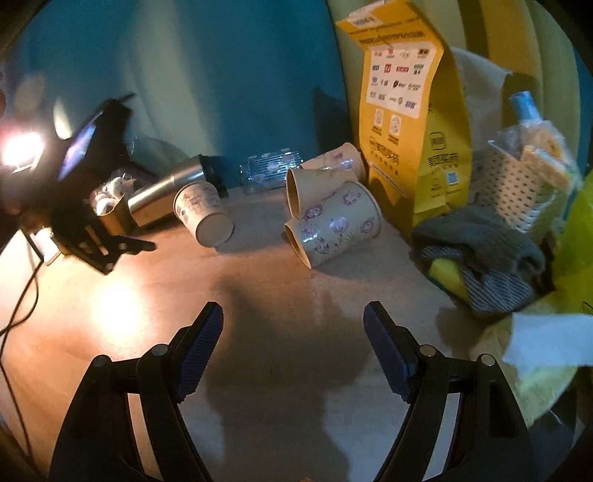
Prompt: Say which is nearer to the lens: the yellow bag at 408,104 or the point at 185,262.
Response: The yellow bag at 408,104

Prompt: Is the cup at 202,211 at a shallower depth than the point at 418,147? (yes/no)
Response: No

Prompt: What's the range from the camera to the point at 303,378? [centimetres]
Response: 15.3 cm

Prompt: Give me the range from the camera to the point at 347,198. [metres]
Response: 0.209 m

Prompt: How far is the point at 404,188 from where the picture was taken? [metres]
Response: 0.217 m

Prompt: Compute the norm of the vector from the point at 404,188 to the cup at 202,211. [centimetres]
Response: 23.4 cm

